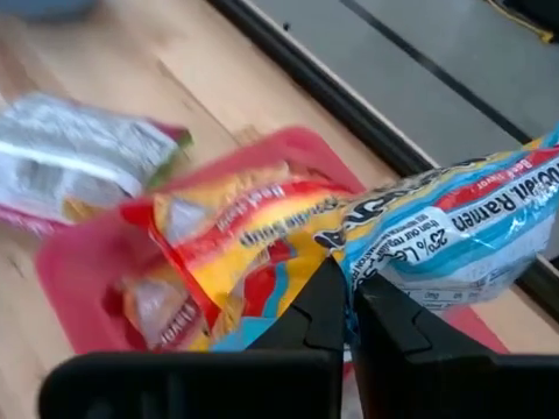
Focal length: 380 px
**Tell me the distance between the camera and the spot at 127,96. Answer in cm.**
35.3

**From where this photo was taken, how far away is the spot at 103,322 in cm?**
22.2

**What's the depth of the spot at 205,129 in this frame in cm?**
34.5

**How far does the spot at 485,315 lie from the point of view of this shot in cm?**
28.6

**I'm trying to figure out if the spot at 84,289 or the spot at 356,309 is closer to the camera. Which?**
spot at 356,309

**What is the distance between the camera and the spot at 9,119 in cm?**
27.4

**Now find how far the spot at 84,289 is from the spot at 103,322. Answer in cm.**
2.2

